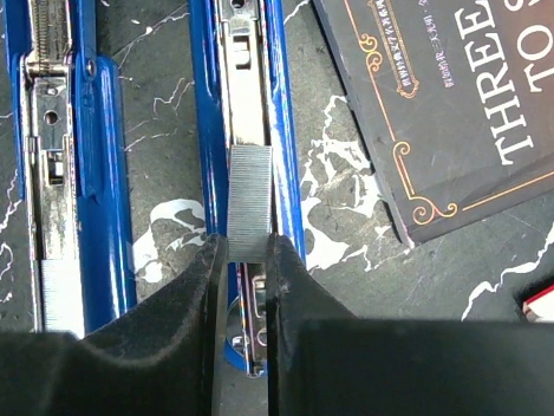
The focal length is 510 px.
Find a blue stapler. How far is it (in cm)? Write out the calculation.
Location: (63, 78)
Endpoints: (15, 119), (120, 108)
Size in pixels = sqrt((120 - 15)^2 + (119 - 108)^2) = 106 px
Real size ≈ 3.5 cm
Distance from the camera = focal length * real size / size in pixels = 510 * 3.5 / 106 = 16.8 cm
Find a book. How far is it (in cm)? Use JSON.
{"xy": [547, 23], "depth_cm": 18.3}
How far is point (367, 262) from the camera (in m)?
0.20
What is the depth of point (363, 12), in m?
0.18
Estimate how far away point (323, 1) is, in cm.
17.4
